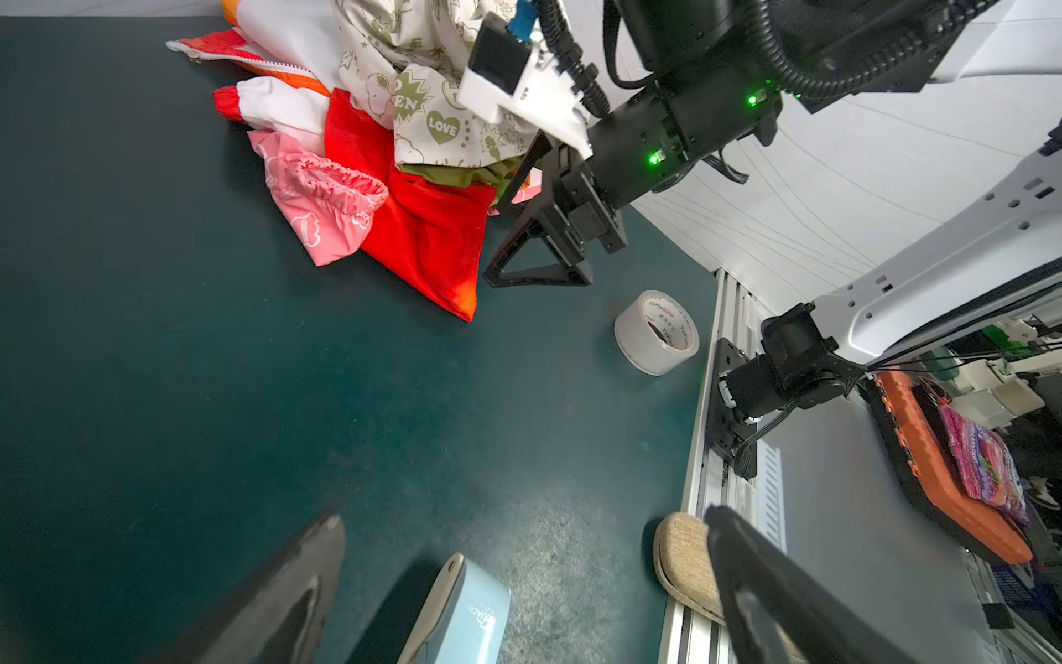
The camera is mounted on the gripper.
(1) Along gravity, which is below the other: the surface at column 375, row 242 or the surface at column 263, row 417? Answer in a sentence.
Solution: The surface at column 263, row 417 is lower.
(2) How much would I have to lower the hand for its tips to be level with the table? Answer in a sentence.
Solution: I'd estimate 19.0 cm.
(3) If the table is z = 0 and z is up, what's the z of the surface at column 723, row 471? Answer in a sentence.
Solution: It's 0.0 cm up.
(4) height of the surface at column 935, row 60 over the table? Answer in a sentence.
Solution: It's 31.7 cm up.
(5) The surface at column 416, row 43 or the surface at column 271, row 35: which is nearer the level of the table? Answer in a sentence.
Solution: It's the surface at column 271, row 35.
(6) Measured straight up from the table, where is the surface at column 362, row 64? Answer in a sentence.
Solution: Its height is 8.9 cm.
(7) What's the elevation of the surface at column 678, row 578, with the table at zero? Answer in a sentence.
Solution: Its height is 2.4 cm.
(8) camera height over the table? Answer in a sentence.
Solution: It's 28.4 cm up.
